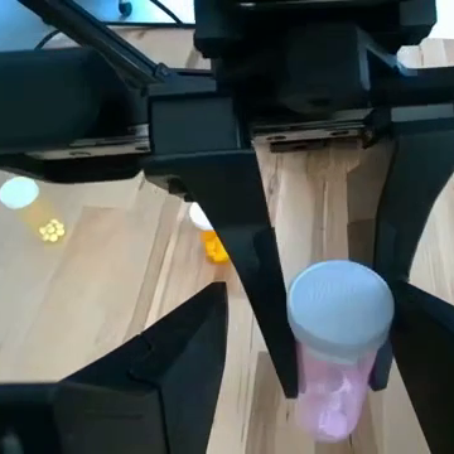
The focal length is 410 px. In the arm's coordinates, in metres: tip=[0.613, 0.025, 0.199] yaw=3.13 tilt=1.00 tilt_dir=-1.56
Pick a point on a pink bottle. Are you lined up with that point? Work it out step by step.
Pink bottle: at (332, 397)
Going straight down, the gripper lands at: (314, 296)
Gap right in the image ≈ 0.005 m
Gap up in the image ≈ -0.020 m
Image right, in the arm's axes = (cos(yaw), sin(yaw)) = (cos(3.13), sin(3.13)) = (-1.000, 0.012)
Image up, in the arm's axes = (-sin(yaw), cos(yaw)) = (-0.012, -1.000)
Move = gap right × image right + gap up × image up = 0.005 × (-1.000, 0.012) + (-0.020) × (-0.012, -1.000) = (-0.005, 0.020) m
Goal = tip + move = (0.613, 0.025) + (-0.005, 0.020) = (0.608, 0.045) m
Distance to move = √((-0.005)² + 0.020²) = 0.021 m
Lined up (within 0.02 m)? 0.021 ≥ 0.02, so no
